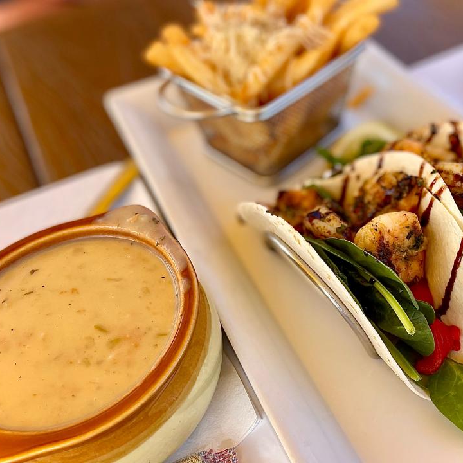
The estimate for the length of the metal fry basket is 0.136 m.
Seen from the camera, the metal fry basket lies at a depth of 0.502 m.
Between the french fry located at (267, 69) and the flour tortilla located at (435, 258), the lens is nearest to the flour tortilla.
